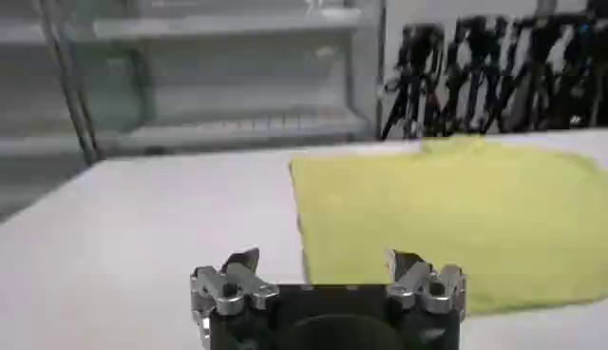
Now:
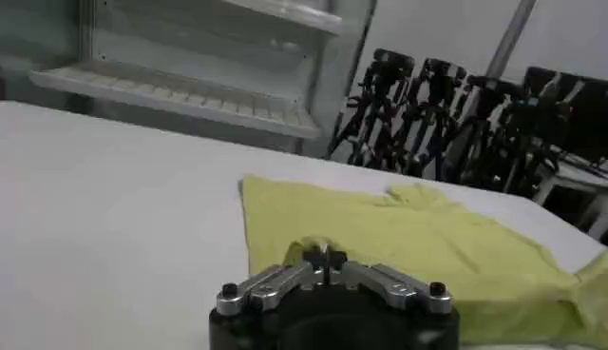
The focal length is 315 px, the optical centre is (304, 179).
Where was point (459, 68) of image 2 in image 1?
[498, 18]
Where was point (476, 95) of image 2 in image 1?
[528, 39]
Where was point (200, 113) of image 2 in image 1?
[253, 134]
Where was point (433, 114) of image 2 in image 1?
[481, 73]
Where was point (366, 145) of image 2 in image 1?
[415, 122]
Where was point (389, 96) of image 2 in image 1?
[426, 69]
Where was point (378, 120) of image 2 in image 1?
[422, 95]
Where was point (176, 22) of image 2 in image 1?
[215, 63]
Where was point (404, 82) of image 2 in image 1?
[438, 50]
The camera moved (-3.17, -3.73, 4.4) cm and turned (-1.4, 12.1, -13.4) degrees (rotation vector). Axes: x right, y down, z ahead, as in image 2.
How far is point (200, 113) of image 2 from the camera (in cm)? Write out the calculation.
Same point in image 1: (253, 134)
Lens distortion: small
Without the rotation = (253, 134) rotated by (1.4, -12.1, 13.4) degrees = (195, 104)
Disparity in y = 104 - 113 = -9 px, too small to triangulate
Estimated depth ≈ 102.6 cm
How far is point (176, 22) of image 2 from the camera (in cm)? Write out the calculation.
Same point in image 1: (215, 63)
Lens distortion: small
Without the rotation = (215, 63) rotated by (1.4, -12.1, 13.4) degrees = (171, 17)
Disparity in x = 171 - 176 = -5 px, too small to triangulate
Estimated depth ≈ 123.0 cm
